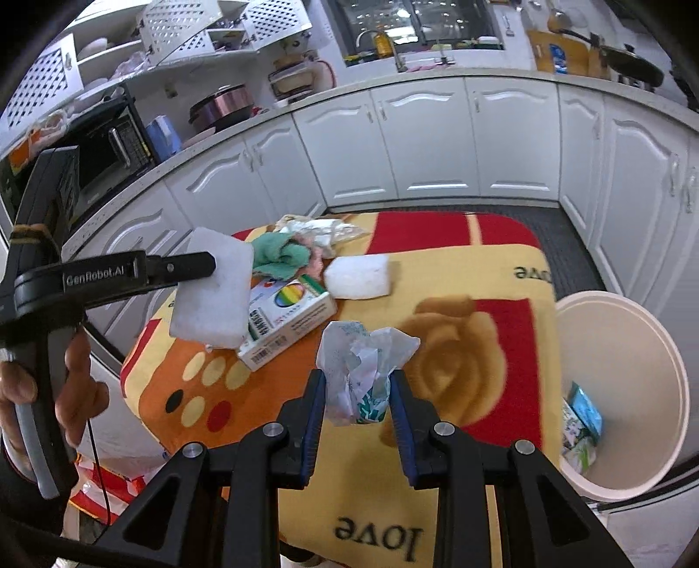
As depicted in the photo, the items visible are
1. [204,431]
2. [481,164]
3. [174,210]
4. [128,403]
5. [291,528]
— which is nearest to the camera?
[291,528]

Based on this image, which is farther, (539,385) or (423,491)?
(539,385)

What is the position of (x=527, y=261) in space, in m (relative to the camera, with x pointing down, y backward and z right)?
(-0.051, -0.238, 0.184)

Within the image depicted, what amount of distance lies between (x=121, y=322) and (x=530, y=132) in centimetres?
176.3

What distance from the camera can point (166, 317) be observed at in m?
0.38

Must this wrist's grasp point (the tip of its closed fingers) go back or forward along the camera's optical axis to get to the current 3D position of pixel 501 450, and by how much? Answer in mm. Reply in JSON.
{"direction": "back", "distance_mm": 61}

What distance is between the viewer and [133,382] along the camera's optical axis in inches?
11.49

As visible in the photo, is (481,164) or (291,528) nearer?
(291,528)

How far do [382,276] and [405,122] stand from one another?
4.040ft

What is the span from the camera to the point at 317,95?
1051 millimetres

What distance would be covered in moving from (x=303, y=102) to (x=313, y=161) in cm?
37.2

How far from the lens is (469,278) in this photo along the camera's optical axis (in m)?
0.25

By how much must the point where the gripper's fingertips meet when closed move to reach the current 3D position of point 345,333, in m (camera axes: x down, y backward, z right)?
(-0.025, -0.001, -0.004)

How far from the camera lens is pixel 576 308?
0.862 feet

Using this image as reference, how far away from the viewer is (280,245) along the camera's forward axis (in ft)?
0.93

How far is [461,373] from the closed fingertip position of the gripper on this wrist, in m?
0.10

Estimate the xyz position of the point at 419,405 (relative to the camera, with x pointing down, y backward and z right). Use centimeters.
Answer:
(3.4, -9.0, 2.4)

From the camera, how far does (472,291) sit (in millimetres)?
235

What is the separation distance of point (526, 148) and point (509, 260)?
3.983 feet

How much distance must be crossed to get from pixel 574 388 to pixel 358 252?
44.5 cm

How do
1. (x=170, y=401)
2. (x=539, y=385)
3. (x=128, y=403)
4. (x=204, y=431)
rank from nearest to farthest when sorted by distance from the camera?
(x=539, y=385), (x=204, y=431), (x=170, y=401), (x=128, y=403)

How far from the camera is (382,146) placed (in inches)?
47.48

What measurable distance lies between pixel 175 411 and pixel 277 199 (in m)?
1.15

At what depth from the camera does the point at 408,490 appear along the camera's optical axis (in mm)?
140

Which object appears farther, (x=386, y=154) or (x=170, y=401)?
(x=386, y=154)

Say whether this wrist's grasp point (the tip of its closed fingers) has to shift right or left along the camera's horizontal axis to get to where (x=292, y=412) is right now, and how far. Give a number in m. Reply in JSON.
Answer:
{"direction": "left", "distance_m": 0.022}

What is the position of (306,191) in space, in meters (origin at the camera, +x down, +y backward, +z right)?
(-0.664, -1.389, -0.256)
